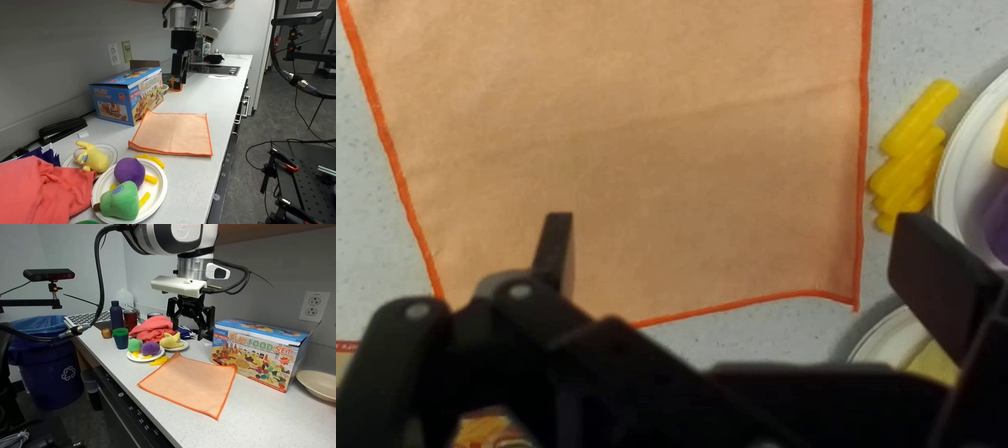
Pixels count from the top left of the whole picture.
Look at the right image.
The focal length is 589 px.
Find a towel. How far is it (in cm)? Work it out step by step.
Location: (619, 78)
Endpoints: (367, 98), (866, 98)
Size in pixels = 866 - 367 = 499 px
Physical size: about 28.3 cm
Distance = focal length * physical size / size in pixels = 589 * 28.3 / 499 = 33.4 cm
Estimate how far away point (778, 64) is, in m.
0.335
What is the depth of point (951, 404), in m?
0.078
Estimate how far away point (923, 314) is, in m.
0.143
